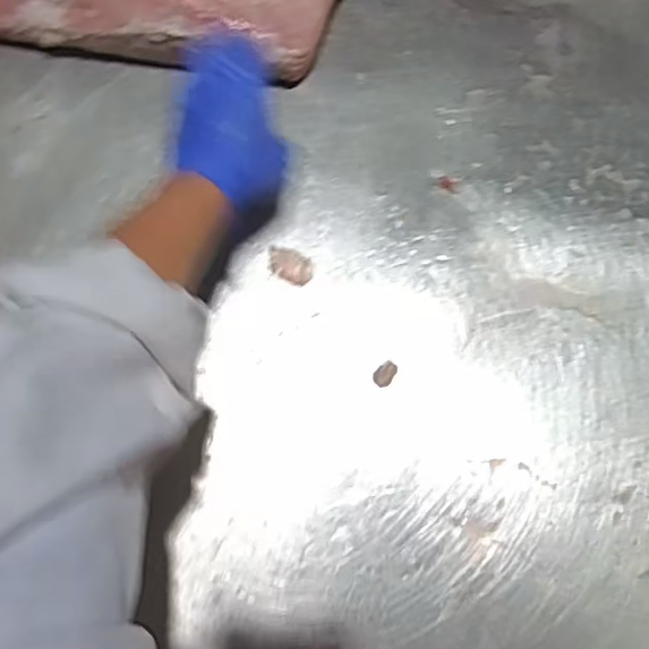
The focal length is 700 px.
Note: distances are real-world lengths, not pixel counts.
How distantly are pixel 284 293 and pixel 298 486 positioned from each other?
16.8 cm

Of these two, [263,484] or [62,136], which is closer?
[263,484]

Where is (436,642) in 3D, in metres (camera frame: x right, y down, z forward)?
(0.087, 0.253, 0.553)

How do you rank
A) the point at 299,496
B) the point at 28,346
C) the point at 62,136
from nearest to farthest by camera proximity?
the point at 28,346, the point at 299,496, the point at 62,136

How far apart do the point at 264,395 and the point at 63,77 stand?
0.363 metres

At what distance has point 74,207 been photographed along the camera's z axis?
632mm

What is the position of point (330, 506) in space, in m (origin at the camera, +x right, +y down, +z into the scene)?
(0.003, 0.152, 0.577)

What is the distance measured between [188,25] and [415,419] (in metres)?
0.401

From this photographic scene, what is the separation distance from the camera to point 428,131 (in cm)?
66.0

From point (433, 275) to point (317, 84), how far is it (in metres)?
0.213

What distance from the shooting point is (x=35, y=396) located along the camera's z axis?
0.939 feet

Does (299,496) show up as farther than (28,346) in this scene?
Yes

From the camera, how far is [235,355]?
602mm

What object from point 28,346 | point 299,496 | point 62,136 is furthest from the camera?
point 62,136

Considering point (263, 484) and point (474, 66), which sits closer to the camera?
point (263, 484)

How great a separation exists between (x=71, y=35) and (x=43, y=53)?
0.049m

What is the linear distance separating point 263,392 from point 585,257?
1.022 feet

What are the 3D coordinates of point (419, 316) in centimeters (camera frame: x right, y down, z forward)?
(8.1, -0.6, 61.7)

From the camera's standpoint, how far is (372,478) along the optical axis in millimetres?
585

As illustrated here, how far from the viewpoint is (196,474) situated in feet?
1.901

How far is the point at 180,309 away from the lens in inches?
14.93

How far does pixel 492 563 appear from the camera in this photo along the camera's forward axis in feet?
1.881

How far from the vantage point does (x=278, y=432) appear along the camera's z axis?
589mm
